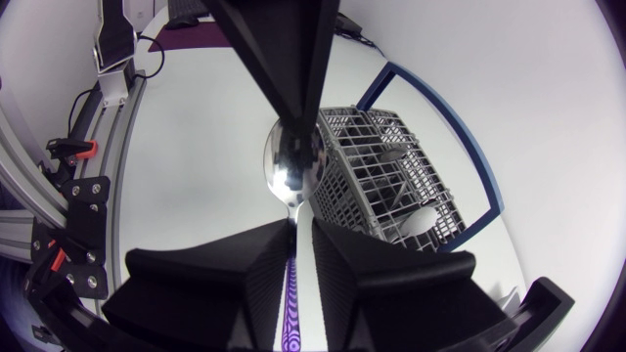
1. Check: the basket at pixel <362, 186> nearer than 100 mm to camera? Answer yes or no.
no
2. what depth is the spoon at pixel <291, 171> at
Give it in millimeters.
approximately 103 mm
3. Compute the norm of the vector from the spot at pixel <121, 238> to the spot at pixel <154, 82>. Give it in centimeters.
approximately 34.9 cm
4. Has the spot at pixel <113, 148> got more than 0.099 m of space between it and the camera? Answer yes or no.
yes
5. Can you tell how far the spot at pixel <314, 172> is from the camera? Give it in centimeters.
approximately 10.4 cm
